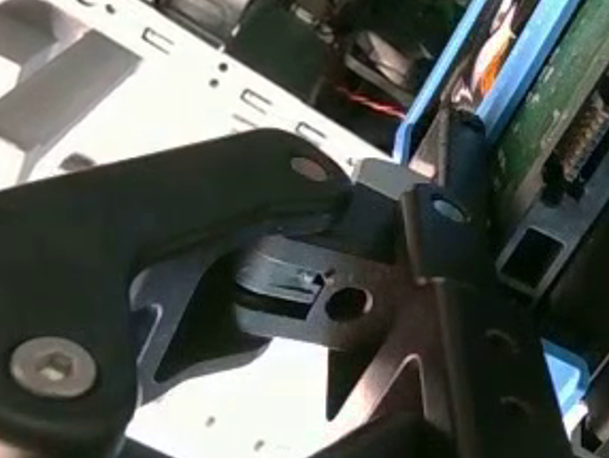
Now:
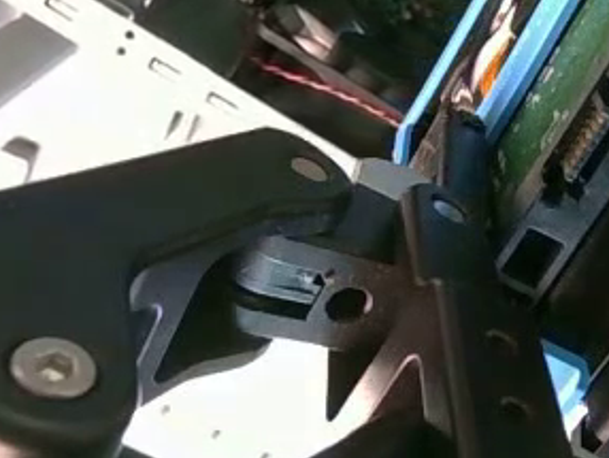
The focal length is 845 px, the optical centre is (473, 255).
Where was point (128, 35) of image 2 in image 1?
[222, 67]
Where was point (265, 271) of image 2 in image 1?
moved
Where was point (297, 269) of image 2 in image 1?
moved
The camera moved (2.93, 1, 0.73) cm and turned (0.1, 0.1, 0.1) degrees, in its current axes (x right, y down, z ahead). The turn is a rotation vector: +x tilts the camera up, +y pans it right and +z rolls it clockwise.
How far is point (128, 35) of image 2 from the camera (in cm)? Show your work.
In image 1: (222, 67)
Lens distortion: small
Corrected for the turn = (222, 67) rotated by (-0.1, -0.1, -0.1) degrees = (220, 69)
Parallax in x = 220 - 128 = 92 px
Pixels from centre = 220 - 473 = -253 px
Depth = (focal length * move right - pixels from centre * move ahead) / parallax = (845 * 2.93 - (-253) * 0.73) / 92 = (2475.85 - (-184.69)) / 92 = 2660.54 / 92 = 28.9 cm
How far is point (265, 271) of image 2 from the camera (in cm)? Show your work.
In image 1: it moved, so can't triangulate
Estimated depth ~ 10.9 cm
